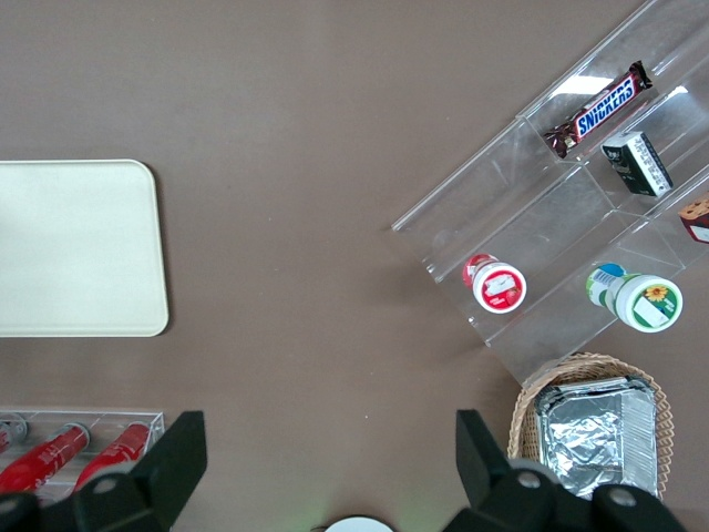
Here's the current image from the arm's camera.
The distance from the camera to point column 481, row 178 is 582 millimeters.
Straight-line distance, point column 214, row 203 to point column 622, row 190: 545 millimeters.
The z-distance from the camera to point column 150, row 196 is 599 millimeters.
